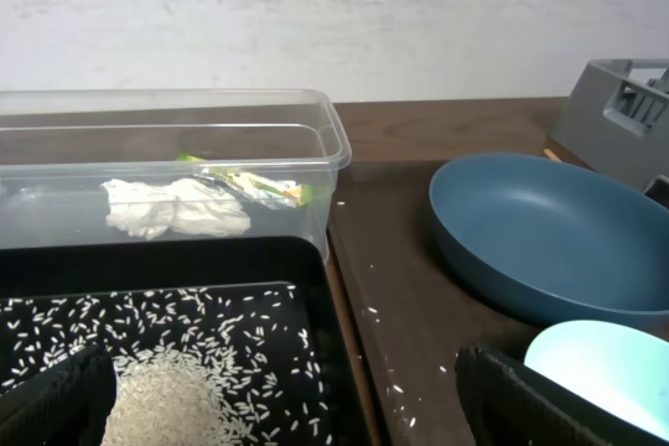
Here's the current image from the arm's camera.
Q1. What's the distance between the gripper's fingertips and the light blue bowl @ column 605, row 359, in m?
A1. It measures 0.241 m.

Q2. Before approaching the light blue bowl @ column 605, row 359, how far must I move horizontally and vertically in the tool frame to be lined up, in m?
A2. It's 0.190 m to the right and 0.104 m down in the gripper's frame.

